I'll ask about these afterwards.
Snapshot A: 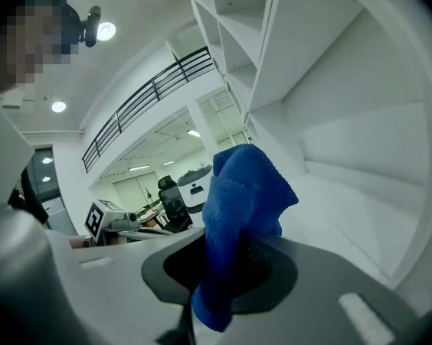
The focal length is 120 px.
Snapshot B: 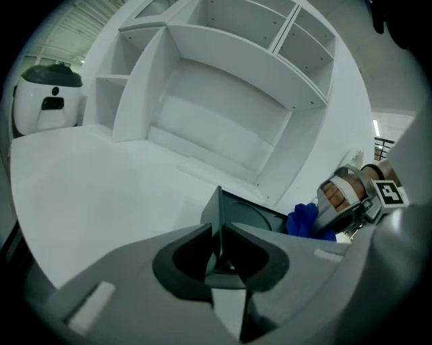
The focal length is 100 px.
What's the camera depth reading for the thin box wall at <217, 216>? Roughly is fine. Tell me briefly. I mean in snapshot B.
Roughly 13 cm.

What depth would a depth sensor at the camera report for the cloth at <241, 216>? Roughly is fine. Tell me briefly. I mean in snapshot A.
Looks like 8 cm.

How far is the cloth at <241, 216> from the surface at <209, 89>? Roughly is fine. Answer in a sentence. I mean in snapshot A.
They're about 242 cm apart.

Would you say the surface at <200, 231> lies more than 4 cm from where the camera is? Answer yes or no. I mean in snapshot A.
Yes

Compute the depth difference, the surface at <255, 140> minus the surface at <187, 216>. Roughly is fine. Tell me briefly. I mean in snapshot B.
Close to 33 cm.

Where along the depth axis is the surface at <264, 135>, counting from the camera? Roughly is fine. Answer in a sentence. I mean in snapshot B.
It's 52 cm away.

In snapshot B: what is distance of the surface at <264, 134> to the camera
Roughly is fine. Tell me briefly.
About 52 cm from the camera.

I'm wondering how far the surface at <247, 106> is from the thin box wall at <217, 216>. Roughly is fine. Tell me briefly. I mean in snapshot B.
Best guess: 56 cm.

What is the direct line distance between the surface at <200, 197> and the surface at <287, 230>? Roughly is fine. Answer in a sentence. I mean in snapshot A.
I get 116 cm.

